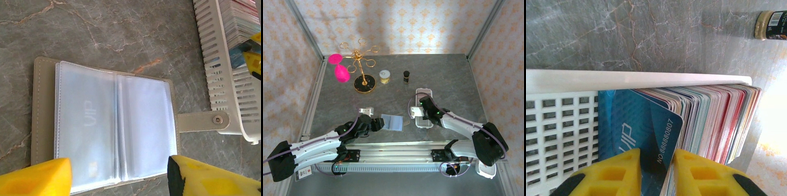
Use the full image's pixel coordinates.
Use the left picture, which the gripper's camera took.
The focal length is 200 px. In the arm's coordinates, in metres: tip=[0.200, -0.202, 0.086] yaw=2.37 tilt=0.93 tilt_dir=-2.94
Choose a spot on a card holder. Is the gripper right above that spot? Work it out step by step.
Card holder: pixel (113, 127)
Where the gripper would land: (58, 159)
Offset right in the image ≈ 0.043 m
Offset up in the image ≈ 0.026 m
Image right, in the arm's axes = (cos(yaw), sin(yaw)) = (cos(2.37), sin(2.37)) = (-0.717, 0.697)
Image up, in the arm's axes = (-sin(yaw), cos(yaw)) = (-0.697, -0.717)
Move = offset right × image right + offset up × image up = 0.043 × (-0.717, 0.697) + 0.026 × (-0.697, -0.717) = (-0.049, 0.011) m
Target = tip + move = (0.200, -0.202) + (-0.049, 0.011) = (0.151, -0.191) m
Distance to move = √((-0.049)² + 0.011²) = 0.050 m
Lined up (within 0.02 m)? 0.050 ≥ 0.02, so no
